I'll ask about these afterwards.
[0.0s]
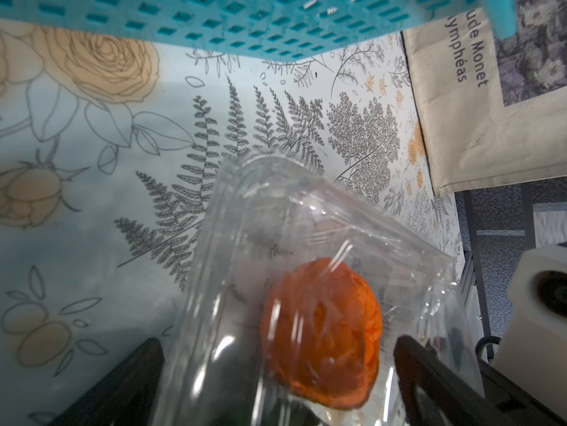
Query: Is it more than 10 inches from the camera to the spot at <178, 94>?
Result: nope
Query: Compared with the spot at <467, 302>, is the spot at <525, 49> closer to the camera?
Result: yep
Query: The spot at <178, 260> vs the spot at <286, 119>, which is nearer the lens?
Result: The spot at <178, 260> is closer.
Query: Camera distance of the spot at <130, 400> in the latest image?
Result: I'd say 3.0 inches.
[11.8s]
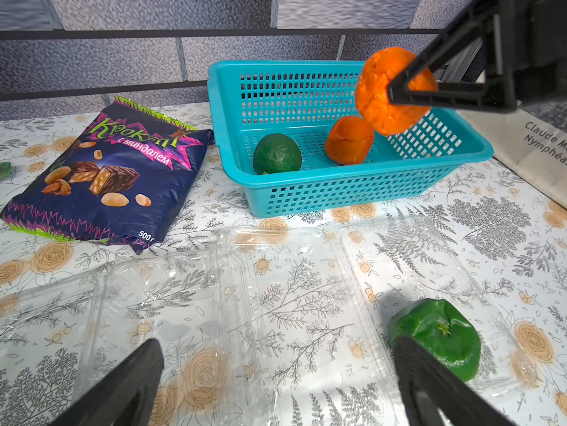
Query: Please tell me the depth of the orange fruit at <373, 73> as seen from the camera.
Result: Looks like 7.8 inches.
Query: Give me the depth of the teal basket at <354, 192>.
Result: Close to 12.8 inches.
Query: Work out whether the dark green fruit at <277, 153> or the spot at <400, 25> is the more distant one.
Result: The farther one is the spot at <400, 25>.
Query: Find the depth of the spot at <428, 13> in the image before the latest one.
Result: The spot at <428, 13> in the image before the latest one sits about 3.8 inches away.
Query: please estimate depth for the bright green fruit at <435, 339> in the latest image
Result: The camera is 8.2 inches from the bright green fruit at <435, 339> in the latest image.
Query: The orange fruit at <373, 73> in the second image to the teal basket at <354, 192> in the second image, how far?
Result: The distance is about 6.0 inches.
